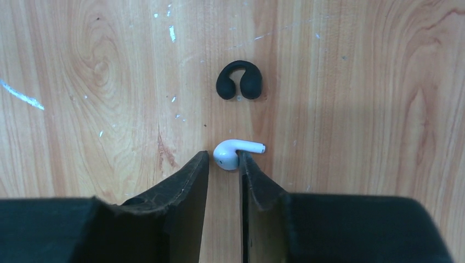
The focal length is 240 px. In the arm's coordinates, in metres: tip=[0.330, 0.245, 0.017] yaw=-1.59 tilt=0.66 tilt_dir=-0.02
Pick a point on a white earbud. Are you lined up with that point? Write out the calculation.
White earbud: at (225, 155)
Where the gripper would land if lowered straight down: (220, 158)
Gap right in the image ≈ 0.002 m
Gap up in the image ≈ 0.002 m
Image right, in the arm's axes = (cos(yaw), sin(yaw)) = (cos(-1.59), sin(-1.59)) = (-0.019, -1.000)
Image up, in the arm's axes = (-sin(yaw), cos(yaw)) = (1.000, -0.019)
Move = gap right × image right + gap up × image up = 0.002 × (-0.019, -1.000) + 0.002 × (1.000, -0.019) = (0.002, -0.002) m
Goal = tip + move = (0.330, 0.245) + (0.002, -0.002) = (0.332, 0.243) m
Length of the move = √(0.002² + (-0.002)²) = 0.003 m
Lined up (within 0.02 m)? 0.003 < 0.02, so yes
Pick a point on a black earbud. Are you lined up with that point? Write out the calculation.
Black earbud: at (250, 79)
Where the gripper would land if lowered straight down: (220, 158)
Gap right in the image ≈ 0.017 m
Gap up in the image ≈ 0.048 m
Image right, in the arm's axes = (cos(yaw), sin(yaw)) = (cos(-1.59), sin(-1.59)) = (-0.019, -1.000)
Image up, in the arm's axes = (-sin(yaw), cos(yaw)) = (1.000, -0.019)
Move = gap right × image right + gap up × image up = 0.017 × (-0.019, -1.000) + 0.048 × (1.000, -0.019) = (0.048, -0.018) m
Goal = tip + move = (0.330, 0.245) + (0.048, -0.018) = (0.378, 0.227) m
Length of the move = √(0.048² + (-0.018)²) = 0.051 m
Lined up (within 0.02 m)? 0.051 ≥ 0.02, so no
